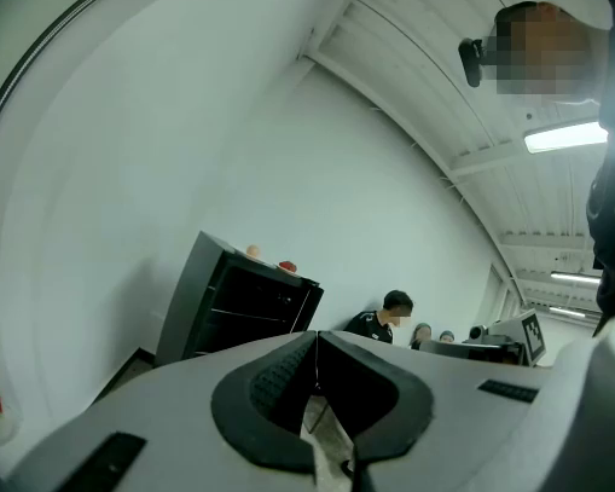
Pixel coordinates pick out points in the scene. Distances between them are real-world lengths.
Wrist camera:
Give an estimate of the distance between point [418, 215] and point [384, 163].
0.65 metres

Need the closer of point [451, 299] and point [384, 163] to the camera.
point [384, 163]

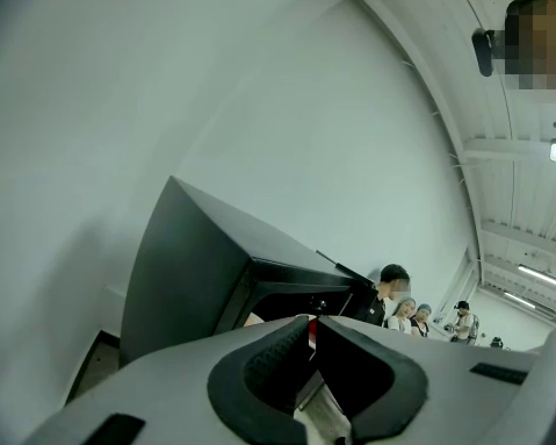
Give an estimate of the distance between point [359, 194] and point [361, 315].
0.86 metres

Need the closer of point [361, 315] and point [287, 164] to the camera.
point [361, 315]

